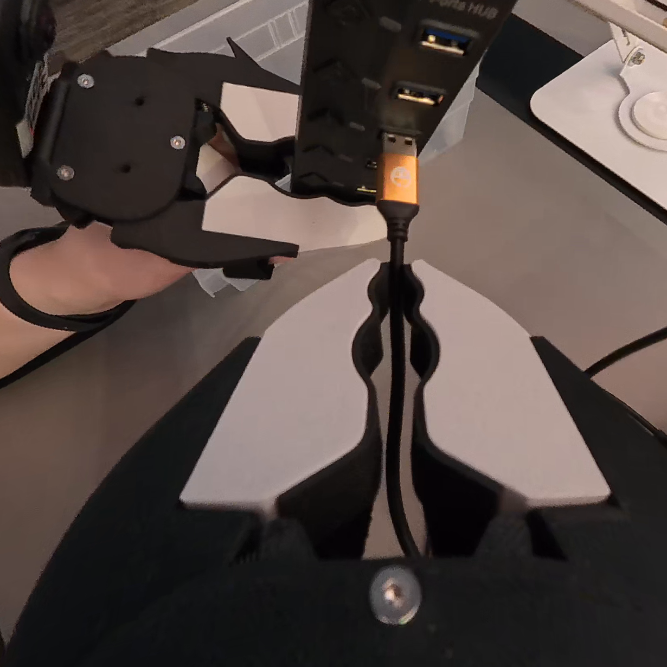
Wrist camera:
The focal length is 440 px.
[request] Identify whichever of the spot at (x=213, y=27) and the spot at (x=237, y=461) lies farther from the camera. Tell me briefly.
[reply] The spot at (x=213, y=27), it's more distant.
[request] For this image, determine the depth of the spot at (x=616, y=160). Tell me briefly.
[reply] Depth: 36.1 cm.
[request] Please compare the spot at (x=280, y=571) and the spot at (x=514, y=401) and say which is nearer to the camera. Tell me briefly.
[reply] The spot at (x=280, y=571) is closer to the camera.
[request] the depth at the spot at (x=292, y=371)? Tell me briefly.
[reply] Its depth is about 9.1 cm.
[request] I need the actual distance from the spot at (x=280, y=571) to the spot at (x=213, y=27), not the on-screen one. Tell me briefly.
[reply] About 47.7 cm apart.
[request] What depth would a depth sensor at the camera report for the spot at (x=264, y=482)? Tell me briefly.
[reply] 7.2 cm, roughly.
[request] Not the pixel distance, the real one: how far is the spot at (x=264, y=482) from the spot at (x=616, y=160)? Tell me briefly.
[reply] Approximately 44.3 cm.
